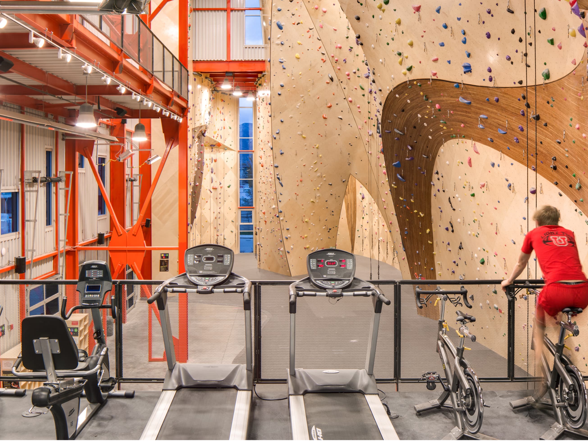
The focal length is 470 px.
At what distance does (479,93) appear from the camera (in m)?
4.99

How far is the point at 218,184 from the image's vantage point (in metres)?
20.4

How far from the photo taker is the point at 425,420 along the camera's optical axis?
3883mm

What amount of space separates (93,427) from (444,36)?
511 centimetres

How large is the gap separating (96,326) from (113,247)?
6715 mm

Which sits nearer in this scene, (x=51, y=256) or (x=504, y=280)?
(x=504, y=280)

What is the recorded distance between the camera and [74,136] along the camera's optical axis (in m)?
11.0

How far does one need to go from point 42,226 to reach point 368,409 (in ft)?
28.7

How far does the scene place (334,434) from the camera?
11.1 ft

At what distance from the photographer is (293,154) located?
11.9 m

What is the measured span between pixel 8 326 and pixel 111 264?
7032 millimetres

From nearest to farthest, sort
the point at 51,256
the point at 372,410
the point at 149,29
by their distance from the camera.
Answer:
the point at 372,410 → the point at 149,29 → the point at 51,256

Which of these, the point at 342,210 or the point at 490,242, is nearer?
the point at 490,242

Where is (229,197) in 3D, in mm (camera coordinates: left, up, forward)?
(2892, 1040, 20945)

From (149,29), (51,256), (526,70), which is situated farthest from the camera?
(51,256)

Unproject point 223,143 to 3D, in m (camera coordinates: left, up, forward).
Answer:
(3.06, 3.35, 20.26)

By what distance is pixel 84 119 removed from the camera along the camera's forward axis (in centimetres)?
722

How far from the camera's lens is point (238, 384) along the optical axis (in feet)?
13.5

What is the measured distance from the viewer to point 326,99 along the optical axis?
11.0 m

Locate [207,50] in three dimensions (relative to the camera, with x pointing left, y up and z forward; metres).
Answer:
(3.43, 6.76, 18.48)

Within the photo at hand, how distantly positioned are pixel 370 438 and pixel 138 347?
4.32m

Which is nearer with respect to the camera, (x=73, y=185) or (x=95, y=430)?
(x=95, y=430)

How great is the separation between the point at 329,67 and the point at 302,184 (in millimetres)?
3034
